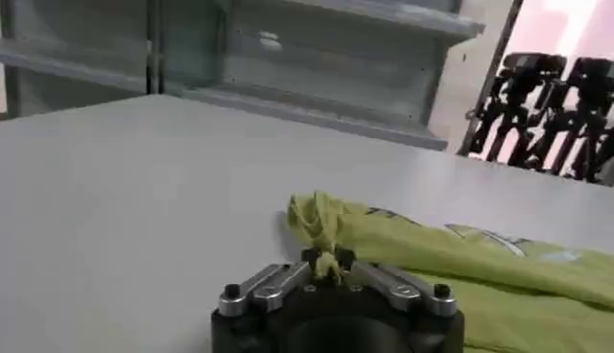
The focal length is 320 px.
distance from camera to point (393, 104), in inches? It's 52.2 inches away.
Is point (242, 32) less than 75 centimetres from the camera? no
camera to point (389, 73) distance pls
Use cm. Somewhere near 131.8 centimetres.
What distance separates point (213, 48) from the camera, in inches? About 50.6 inches from the camera.
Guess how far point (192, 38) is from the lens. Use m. Somewhere near 1.124 metres.
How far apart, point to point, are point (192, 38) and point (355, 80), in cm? Just about 65.3 centimetres.
